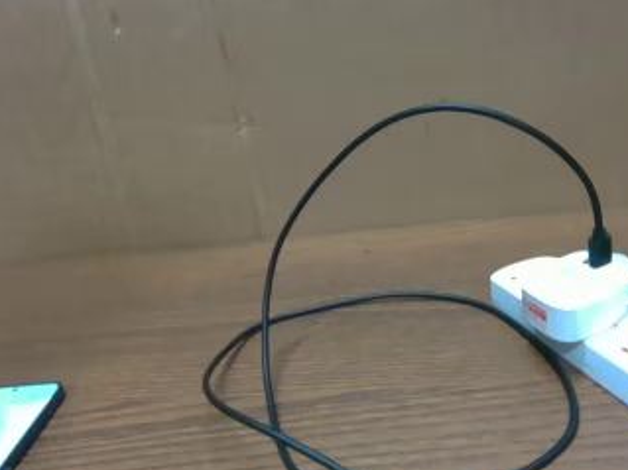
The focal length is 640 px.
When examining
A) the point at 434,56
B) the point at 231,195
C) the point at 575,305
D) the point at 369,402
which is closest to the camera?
the point at 575,305

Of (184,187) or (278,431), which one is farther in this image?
(184,187)

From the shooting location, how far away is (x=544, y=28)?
53.8 centimetres

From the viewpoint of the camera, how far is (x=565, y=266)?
391mm

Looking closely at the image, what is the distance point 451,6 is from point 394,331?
0.28 meters

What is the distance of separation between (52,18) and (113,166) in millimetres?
147

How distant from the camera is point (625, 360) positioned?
0.35 m

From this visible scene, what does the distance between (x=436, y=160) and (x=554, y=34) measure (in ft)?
0.48

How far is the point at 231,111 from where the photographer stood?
2.010ft

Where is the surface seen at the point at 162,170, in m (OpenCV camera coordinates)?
(-0.151, -0.065, 0.649)

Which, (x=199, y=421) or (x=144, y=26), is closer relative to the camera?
(x=199, y=421)

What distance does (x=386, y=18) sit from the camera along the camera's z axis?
0.56m

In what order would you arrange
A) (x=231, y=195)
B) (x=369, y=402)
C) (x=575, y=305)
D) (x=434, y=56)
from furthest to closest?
(x=231, y=195) > (x=434, y=56) > (x=369, y=402) > (x=575, y=305)

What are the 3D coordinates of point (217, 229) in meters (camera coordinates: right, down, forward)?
(-0.099, -0.006, 0.665)

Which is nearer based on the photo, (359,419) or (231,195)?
(359,419)

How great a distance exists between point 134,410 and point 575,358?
0.29 metres

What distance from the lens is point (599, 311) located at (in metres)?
0.36

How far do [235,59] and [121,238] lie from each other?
232 millimetres

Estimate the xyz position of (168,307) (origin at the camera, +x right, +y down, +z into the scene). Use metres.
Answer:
(-0.126, 0.064, 0.561)

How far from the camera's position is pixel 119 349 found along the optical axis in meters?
0.51

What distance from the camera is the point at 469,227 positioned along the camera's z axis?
23.73 inches

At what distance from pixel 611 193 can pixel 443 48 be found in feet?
0.68

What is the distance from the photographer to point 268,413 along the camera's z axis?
15.66 inches
